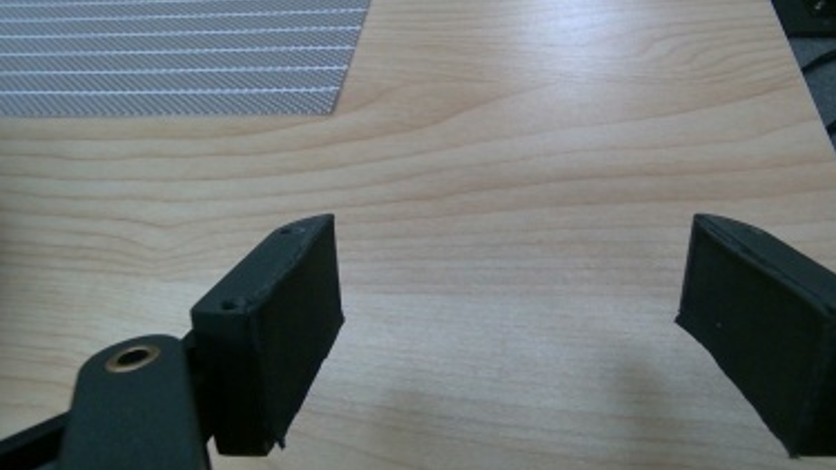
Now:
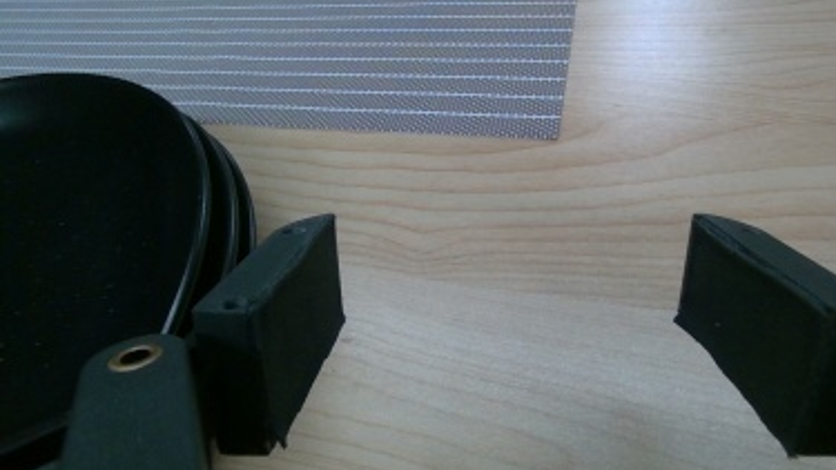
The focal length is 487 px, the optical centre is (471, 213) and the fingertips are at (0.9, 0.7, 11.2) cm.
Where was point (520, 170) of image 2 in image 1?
[287, 150]
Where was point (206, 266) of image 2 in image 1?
out of view
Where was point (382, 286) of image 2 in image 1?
[108, 293]
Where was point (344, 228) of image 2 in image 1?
[79, 230]
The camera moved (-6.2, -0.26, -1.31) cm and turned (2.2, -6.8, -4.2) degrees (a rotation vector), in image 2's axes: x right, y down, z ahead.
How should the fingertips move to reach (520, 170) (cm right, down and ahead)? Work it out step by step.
Same point in image 1: (287, 150)
Lens distortion: small
Corrected for the turn = (287, 150) rotated by (-2.2, 6.8, 4.2) degrees = (355, 160)
Disparity in x = 355 - 520 = -165 px
Pixels from centre = 355 - 471 = -116 px
Depth = (focal length * move right - pixels from centre * move ahead) / disparity = (487 * (-6.2) - (-116) * (-1.31)) / (-165) = (-3019.4 - 151.96) / (-165) = -3171.36 / (-165) = 19.2 cm
Right of the camera = (x - centre x) * depth / focal length = (520 - 471) * 19.2 / 487 = 1.9 cm
Down from the camera = (y - centre y) * depth / focal length = (170 - 213) * 19.2 / 487 = -1.7 cm
From the fingertips = (right, down, depth) - fingertips = (1.9, -1.7, 19.2) - (0.9, 0.7, 11.2) = (1.0, -2.4, 8.0) cm
Is that point where the fingertips would close? no
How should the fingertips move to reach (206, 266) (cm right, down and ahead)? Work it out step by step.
Same point in image 1: out of view, so can't triangulate
Depth ~ 13.4 cm
Right of the camera = (x - centre x) * depth / focal length = (206 - 471) * 13.4 / 487 = -7.3 cm
Down from the camera = (y - centre y) * depth / focal length = (266 - 213) * 13.4 / 487 = 1.5 cm
From the fingertips = (right, down, depth) - fingertips = (-7.3, 1.5, 13.4) - (0.9, 0.7, 11.2) = (-8.2, 0.8, 2.2) cm
Is that point where the fingertips would close? no
